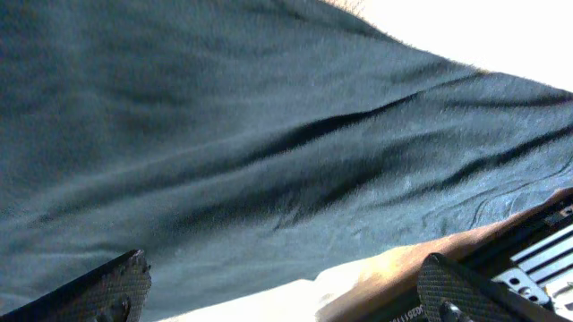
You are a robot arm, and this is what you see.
From where this photo was taken, how far away is the point at (x=425, y=82)?
about 17 centimetres
Distance of the point at (x=293, y=258) from the lens?
about 24 centimetres
In three-dimensional space, how far apart are the point at (x=276, y=134) and the point at (x=293, y=258)?
about 12 centimetres
what is distance of the point at (x=559, y=33) to the camera
about 16 centimetres
Let me check the distance from the point at (x=134, y=149) to the point at (x=539, y=123).
about 25 centimetres
How much distance lies between the point at (x=559, y=33) and the point at (x=425, y=142), point to point?
about 9 centimetres
